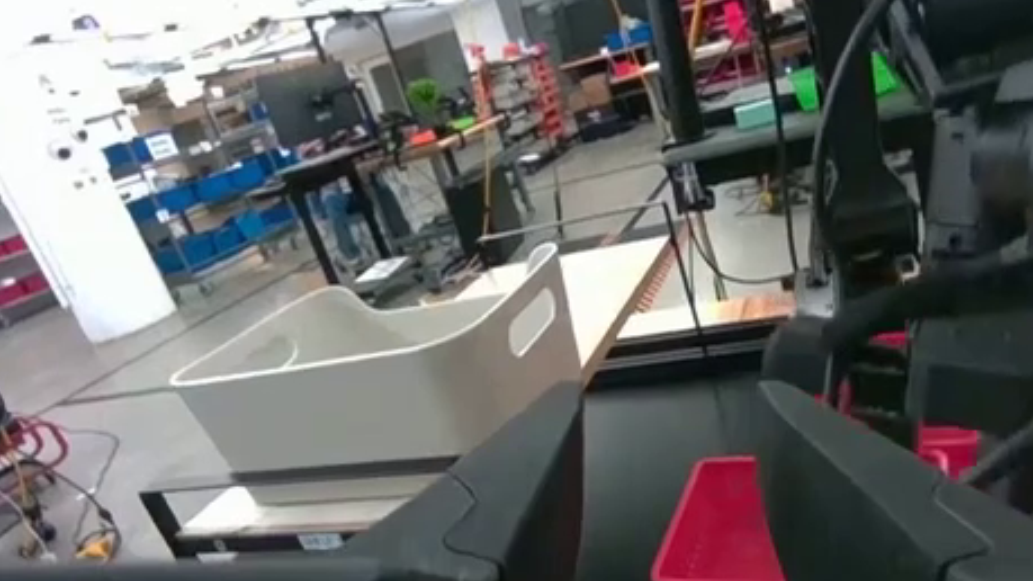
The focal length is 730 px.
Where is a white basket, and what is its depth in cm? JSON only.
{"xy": [345, 386], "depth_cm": 33.1}
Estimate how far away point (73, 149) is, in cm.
429.4
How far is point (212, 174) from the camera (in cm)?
465.3
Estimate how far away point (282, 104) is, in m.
3.67
